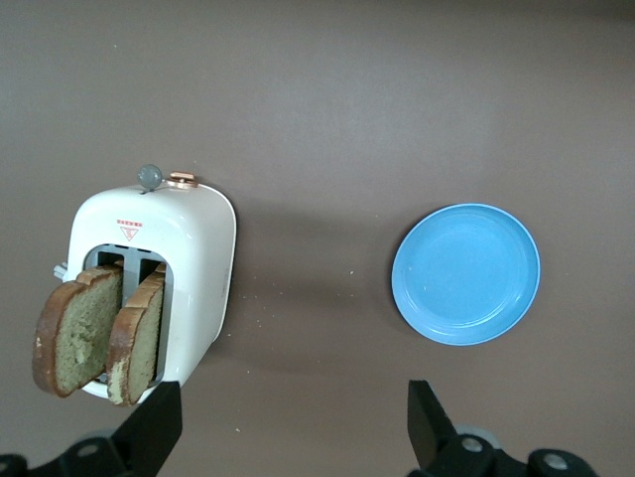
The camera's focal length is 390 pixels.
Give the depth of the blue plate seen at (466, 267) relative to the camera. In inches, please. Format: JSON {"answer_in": 20.8}
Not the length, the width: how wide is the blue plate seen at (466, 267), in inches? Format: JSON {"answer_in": 7.8}
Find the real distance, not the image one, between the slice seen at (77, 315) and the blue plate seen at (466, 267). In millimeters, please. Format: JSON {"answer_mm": 458}
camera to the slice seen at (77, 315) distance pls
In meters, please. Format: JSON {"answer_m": 0.327}
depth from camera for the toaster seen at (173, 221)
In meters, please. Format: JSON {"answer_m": 0.360}
